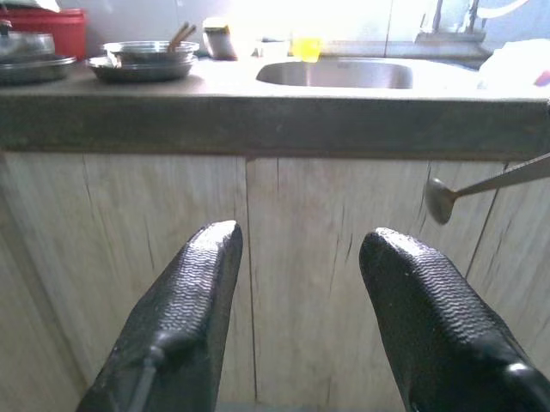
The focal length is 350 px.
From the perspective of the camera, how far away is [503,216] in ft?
1.792

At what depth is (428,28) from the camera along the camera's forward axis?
81.7 centimetres

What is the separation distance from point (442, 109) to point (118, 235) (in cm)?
54.4

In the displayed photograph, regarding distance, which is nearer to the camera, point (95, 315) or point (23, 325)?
point (23, 325)

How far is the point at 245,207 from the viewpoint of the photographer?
56.2 centimetres

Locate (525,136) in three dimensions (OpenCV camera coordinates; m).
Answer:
(0.335, -0.090, 0.470)

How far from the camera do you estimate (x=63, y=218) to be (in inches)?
23.42

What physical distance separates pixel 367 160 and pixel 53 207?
51.5 cm

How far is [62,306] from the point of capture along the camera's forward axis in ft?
2.321

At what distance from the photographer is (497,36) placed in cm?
91.6

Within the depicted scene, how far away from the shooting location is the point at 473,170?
0.509 meters

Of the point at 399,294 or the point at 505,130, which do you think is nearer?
the point at 399,294

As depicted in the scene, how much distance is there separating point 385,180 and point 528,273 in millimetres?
320

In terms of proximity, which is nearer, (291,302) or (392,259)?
(392,259)

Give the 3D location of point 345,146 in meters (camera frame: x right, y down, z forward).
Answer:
(0.095, -0.080, 0.486)

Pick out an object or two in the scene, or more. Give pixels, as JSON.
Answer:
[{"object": "thin metal spoon", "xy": [441, 202]}]

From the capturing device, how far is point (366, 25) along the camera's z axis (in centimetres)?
90.8

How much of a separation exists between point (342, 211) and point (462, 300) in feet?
1.632
